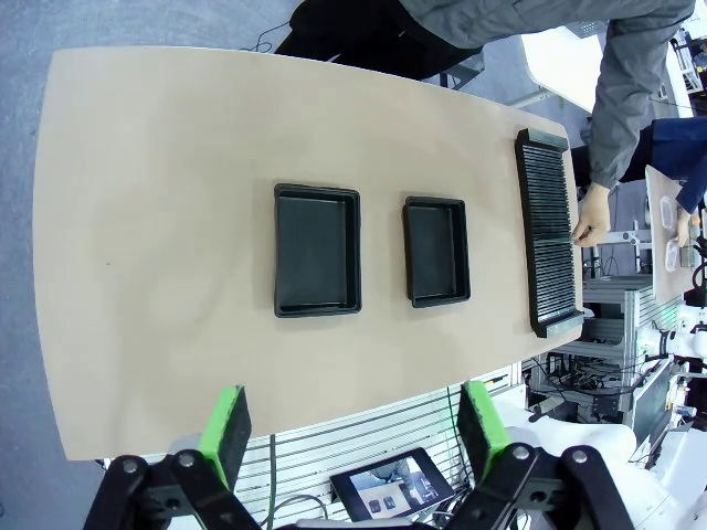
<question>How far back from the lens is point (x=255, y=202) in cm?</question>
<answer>about 56.2 centimetres</answer>
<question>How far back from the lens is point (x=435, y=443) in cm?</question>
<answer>about 90.2 centimetres</answer>
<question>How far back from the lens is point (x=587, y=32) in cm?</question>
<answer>about 106.4 centimetres</answer>
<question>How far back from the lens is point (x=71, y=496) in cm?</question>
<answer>about 103.7 centimetres</answer>
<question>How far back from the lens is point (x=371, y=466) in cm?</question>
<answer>about 80.4 centimetres</answer>
